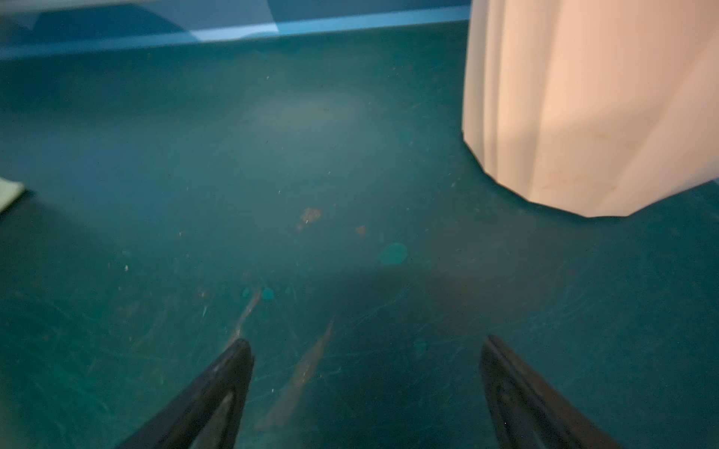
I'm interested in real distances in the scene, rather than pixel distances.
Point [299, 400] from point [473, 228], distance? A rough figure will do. 15 cm.
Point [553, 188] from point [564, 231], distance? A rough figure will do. 3 cm.
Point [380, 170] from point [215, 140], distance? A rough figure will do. 17 cm.
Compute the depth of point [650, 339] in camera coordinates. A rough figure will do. 14 cm.
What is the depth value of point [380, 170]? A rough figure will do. 22 cm.
